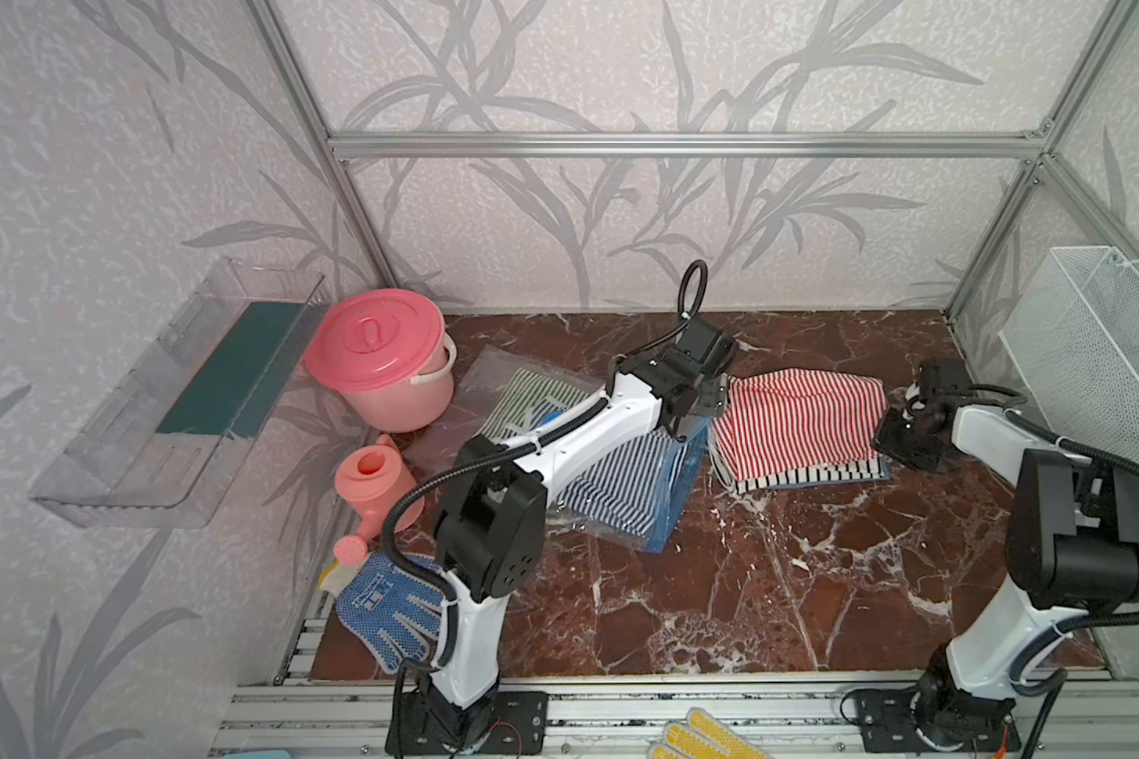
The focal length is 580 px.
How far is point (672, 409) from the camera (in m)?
0.651
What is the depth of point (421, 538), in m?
0.919
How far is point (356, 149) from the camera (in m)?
0.949
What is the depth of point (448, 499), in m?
0.527
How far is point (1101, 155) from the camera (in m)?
0.877
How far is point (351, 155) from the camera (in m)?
0.969
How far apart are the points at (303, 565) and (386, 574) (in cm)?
16.6
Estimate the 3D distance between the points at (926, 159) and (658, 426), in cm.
73.5
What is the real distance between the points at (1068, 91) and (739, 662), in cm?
99.2
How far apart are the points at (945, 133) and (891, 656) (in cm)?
83.1
